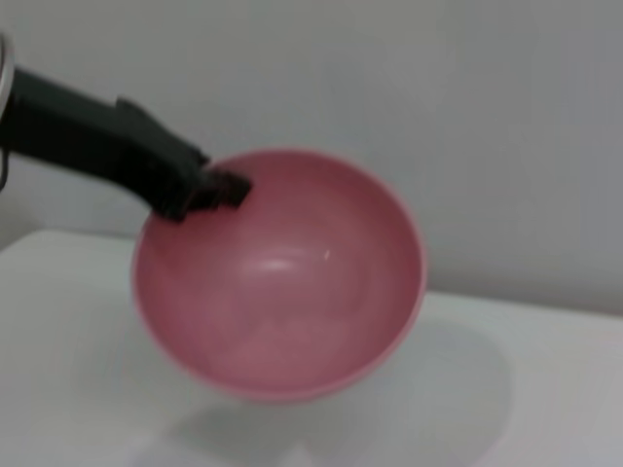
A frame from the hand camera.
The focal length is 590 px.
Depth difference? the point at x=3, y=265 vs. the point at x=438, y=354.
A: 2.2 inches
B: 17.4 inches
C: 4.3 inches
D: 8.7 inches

D

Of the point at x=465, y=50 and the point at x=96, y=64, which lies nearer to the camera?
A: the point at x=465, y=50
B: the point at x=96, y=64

A

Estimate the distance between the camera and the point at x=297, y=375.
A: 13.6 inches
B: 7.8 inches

A

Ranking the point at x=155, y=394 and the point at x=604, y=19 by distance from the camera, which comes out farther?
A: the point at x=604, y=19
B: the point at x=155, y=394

B

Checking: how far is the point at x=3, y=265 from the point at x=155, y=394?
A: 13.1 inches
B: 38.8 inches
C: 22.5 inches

A

